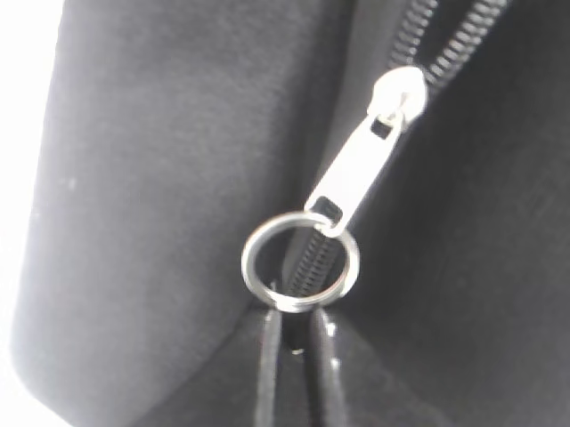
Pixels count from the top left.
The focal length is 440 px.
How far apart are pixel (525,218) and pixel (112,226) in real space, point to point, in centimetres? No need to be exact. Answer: about 11 centimetres
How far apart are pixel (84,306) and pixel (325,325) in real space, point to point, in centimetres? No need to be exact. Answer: about 7 centimetres
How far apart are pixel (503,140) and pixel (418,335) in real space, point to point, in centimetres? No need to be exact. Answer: about 6 centimetres
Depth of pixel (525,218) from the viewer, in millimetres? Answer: about 114 millimetres
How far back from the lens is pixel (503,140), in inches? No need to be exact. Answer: about 5 inches
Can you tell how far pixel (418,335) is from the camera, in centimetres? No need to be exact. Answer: about 12 centimetres
